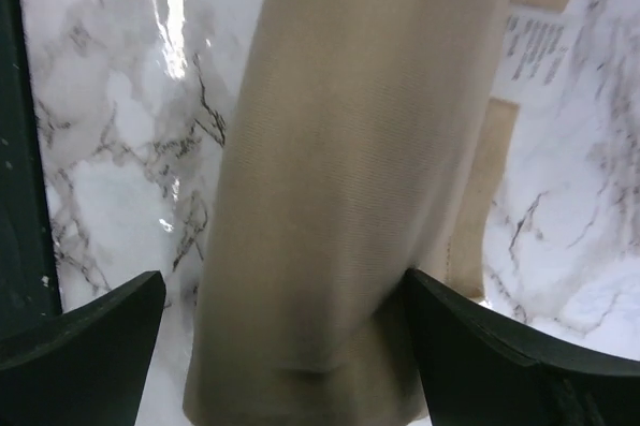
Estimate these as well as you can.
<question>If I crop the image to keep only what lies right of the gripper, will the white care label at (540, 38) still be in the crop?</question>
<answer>Yes</answer>
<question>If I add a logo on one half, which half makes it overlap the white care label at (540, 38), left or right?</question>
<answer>Right</answer>
